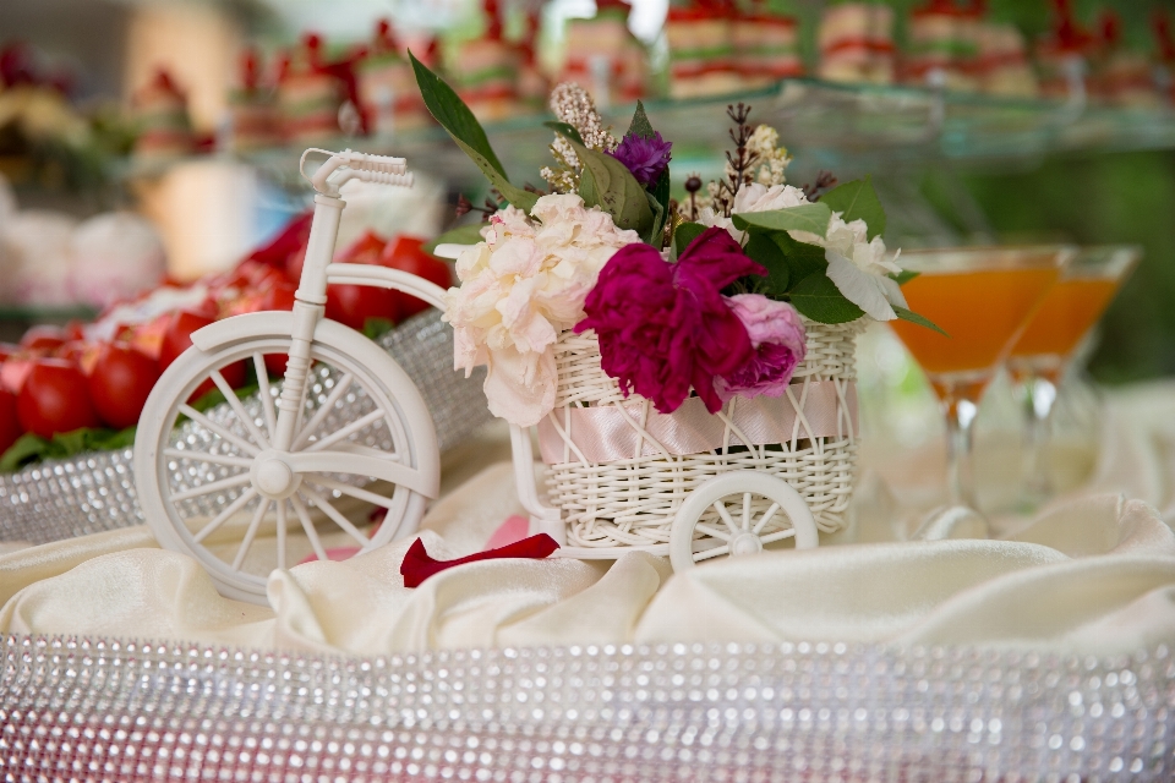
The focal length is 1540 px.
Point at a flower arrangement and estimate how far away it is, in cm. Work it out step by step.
Location: (655, 263)
Edges: (438, 241), (908, 274)
Apparent span = √((908 − 438)² + (274 − 241)²) = 471 px
Real span ≈ 23.0 cm
Depth = focal length × real span / apparent span = 1540 × 23.0 / 471 = 75.2 cm
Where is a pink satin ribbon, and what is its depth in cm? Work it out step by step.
Location: (695, 425)
Edges: (539, 442), (854, 410)
Apparent span = √((854 − 539)² + (442 − 410)²) = 317 px
Real span ≈ 15.9 cm
Depth = focal length × real span / apparent span = 1540 × 15.9 / 317 = 77.2 cm
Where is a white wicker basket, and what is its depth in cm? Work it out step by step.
Location: (670, 474)
Edges: (547, 474), (856, 420)
Apparent span = √((856 − 547)² + (474 − 420)²) = 314 px
Real span ≈ 15.9 cm
Depth = focal length × real span / apparent span = 1540 × 15.9 / 314 = 78.0 cm
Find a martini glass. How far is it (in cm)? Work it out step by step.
Location: (973, 329)
Edges: (951, 503), (990, 248)
Apparent span = √((990 − 951)² + (503 − 248)²) = 258 px
Real span ≈ 17.1 cm
Depth = focal length × real span / apparent span = 1540 × 17.1 / 258 = 102.1 cm
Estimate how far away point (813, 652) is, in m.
0.673
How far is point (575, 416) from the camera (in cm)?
78.1
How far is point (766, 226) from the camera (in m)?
0.740
